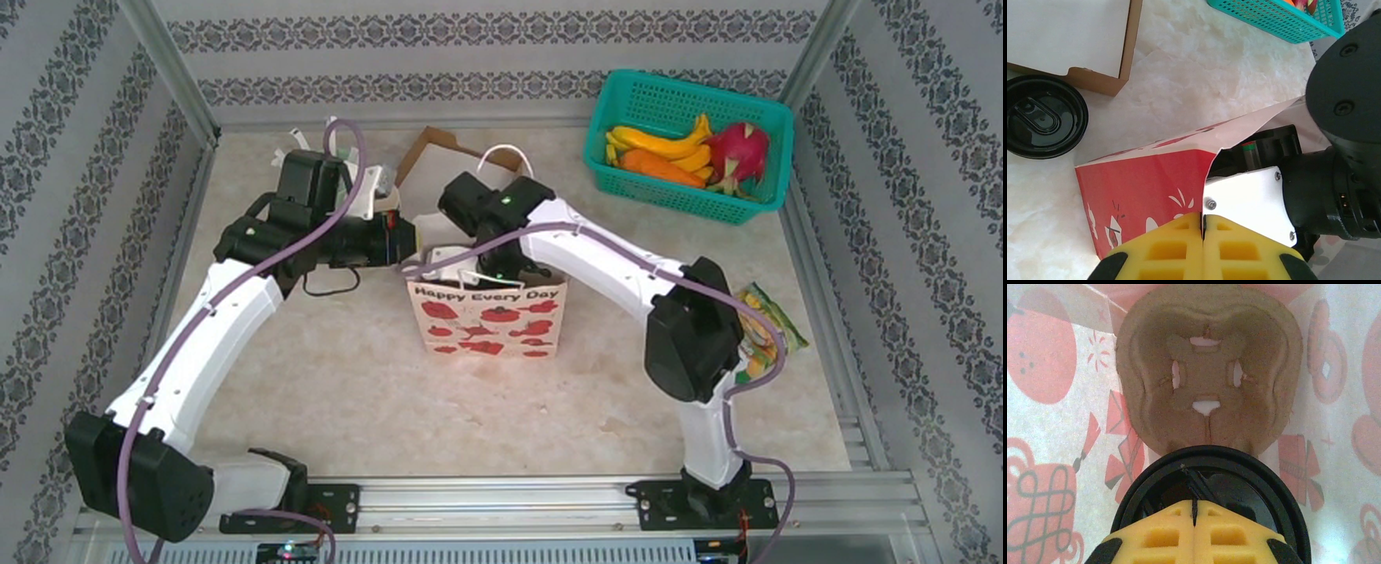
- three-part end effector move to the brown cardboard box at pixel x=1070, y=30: left 16.9 cm, up 6.0 cm, forward 26.3 cm
